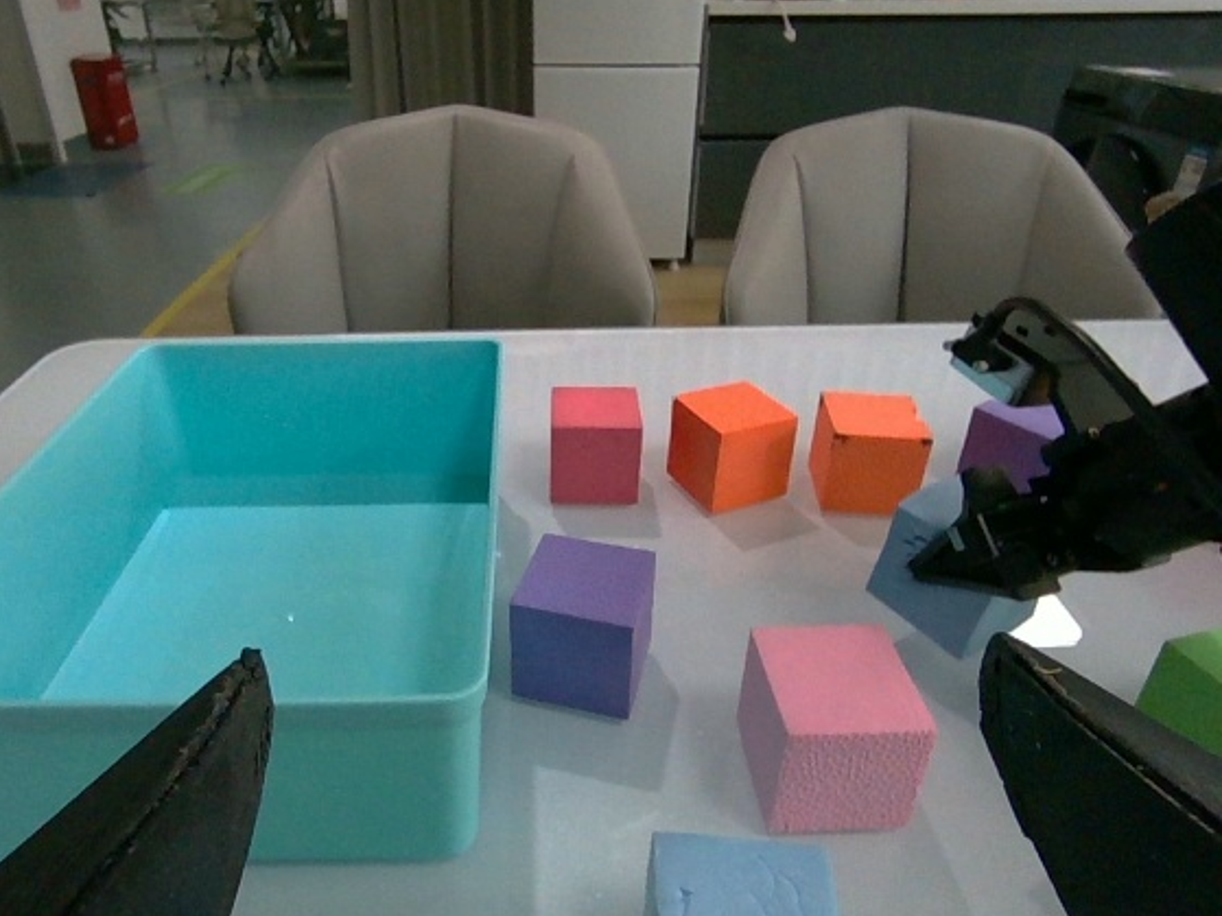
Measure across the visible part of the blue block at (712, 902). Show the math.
Real size ≈ 6.0 cm
Edge pixels: (645, 902), (836, 902)
Size in pixels = 836 − 645 = 191 px
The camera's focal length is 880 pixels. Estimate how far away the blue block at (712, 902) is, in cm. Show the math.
Depth = focal length × real size / size in pixels = 880 × 6.0 / 191 = 27.6 cm
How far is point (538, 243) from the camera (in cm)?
101.2
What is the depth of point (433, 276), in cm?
106.0
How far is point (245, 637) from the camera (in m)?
0.478
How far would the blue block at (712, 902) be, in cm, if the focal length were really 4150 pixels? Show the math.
Depth = focal length × real size / size in pixels = 4150 × 6.0 / 191 = 130.4 cm
